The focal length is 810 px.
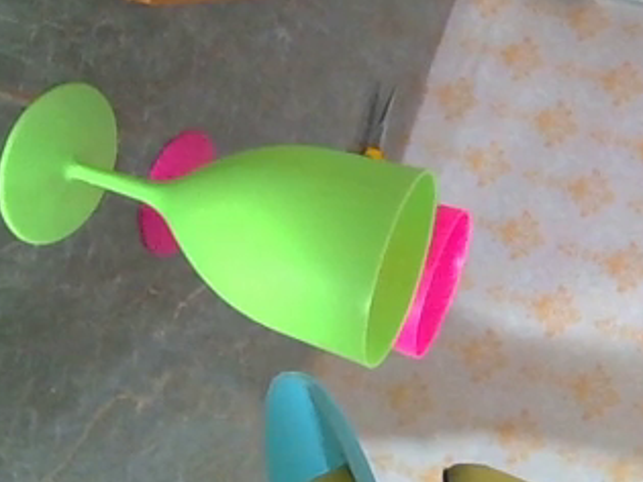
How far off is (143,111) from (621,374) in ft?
2.025

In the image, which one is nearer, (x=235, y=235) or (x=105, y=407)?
(x=235, y=235)

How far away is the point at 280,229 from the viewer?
31.7 centimetres

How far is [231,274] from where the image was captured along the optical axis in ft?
1.087

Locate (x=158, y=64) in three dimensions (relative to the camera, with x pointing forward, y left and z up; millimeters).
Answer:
(425, 83, 91)

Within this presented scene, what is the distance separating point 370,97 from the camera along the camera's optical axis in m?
0.759

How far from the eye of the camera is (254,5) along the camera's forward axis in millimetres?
497

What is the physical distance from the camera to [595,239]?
0.877 meters

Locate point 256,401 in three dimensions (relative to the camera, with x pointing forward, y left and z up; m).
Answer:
(0.718, 0.055, -0.139)

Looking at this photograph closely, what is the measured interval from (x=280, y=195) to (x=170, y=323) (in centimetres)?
23.2

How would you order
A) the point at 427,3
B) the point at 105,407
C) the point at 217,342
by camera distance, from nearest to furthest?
the point at 105,407, the point at 217,342, the point at 427,3

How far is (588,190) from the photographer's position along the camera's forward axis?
0.892 meters

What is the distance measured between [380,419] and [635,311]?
0.996 feet

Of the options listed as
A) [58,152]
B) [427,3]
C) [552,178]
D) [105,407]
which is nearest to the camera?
[58,152]

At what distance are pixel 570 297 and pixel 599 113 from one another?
223 millimetres

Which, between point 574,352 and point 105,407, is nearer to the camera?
point 105,407

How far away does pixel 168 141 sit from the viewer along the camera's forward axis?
457mm

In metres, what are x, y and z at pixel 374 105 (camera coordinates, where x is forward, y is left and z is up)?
(0.781, -0.052, 0.133)

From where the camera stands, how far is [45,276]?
397 mm

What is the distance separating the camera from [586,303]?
33.94 inches

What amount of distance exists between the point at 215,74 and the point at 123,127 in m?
0.086

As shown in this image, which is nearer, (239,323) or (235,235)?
(235,235)

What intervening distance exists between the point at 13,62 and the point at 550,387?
0.674m
